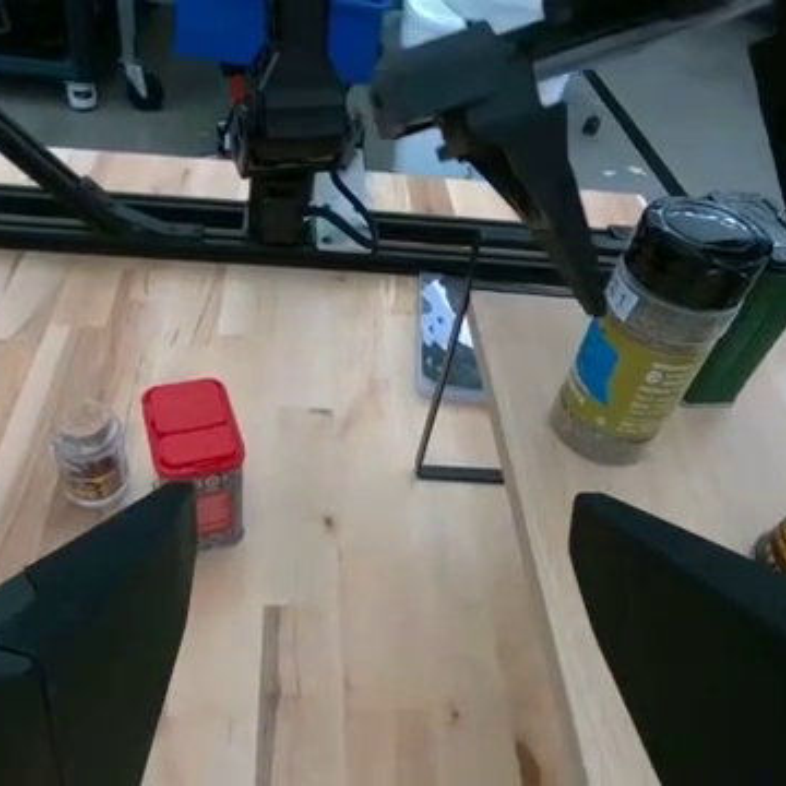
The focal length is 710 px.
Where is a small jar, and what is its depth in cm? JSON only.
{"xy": [88, 437], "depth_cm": 40.2}
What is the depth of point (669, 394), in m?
0.28
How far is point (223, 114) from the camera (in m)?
2.48
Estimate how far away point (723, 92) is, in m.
3.07
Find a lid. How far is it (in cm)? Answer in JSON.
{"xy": [699, 249], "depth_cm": 23.6}
